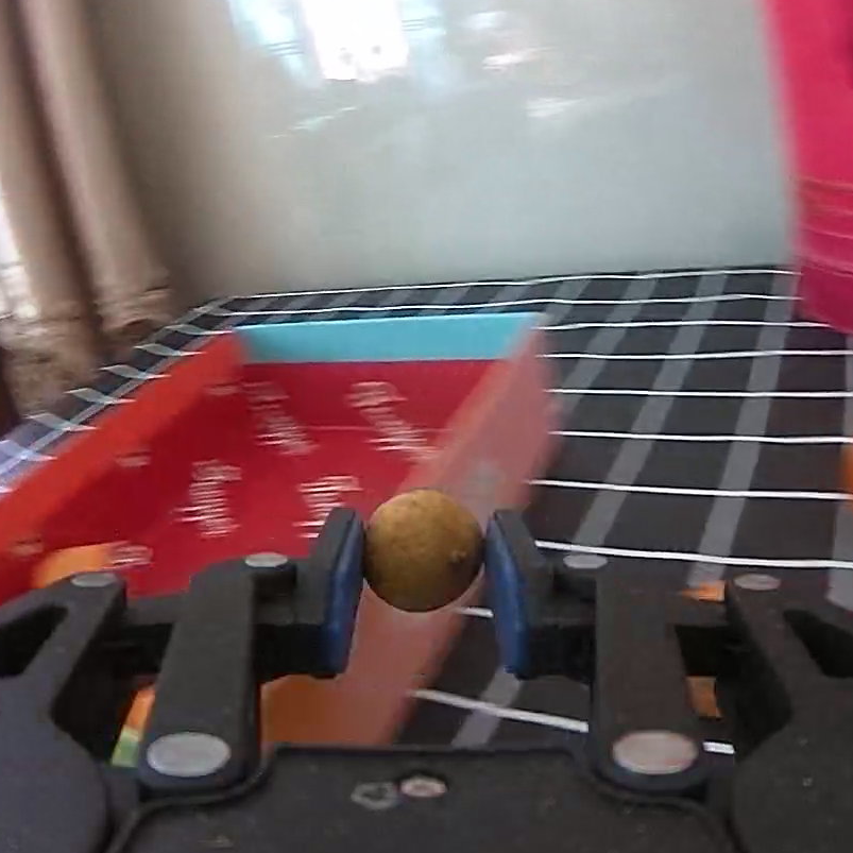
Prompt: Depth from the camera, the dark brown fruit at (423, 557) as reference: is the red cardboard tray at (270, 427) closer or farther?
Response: farther

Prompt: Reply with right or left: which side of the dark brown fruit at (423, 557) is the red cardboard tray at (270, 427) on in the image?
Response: left

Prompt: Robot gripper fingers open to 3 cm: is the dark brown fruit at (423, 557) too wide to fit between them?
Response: no

